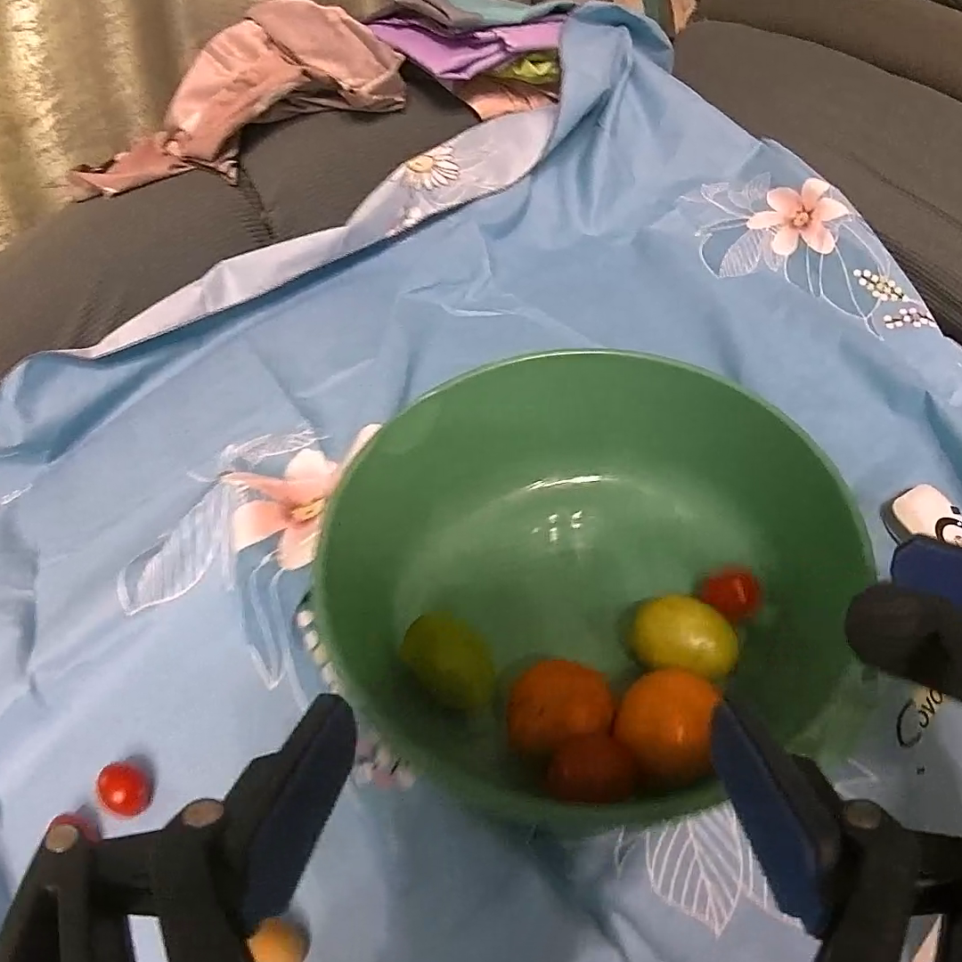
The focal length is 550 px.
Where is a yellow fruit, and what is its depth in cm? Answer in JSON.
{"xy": [686, 637], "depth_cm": 21.0}
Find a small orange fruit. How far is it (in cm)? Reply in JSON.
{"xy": [278, 949], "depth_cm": 15.2}
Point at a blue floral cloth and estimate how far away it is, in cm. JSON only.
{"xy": [93, 476], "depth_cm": 33.3}
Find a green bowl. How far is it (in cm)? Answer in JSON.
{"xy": [592, 362], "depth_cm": 24.9}
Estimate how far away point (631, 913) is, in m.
0.17
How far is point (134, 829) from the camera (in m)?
0.19
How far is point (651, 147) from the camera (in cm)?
50.4
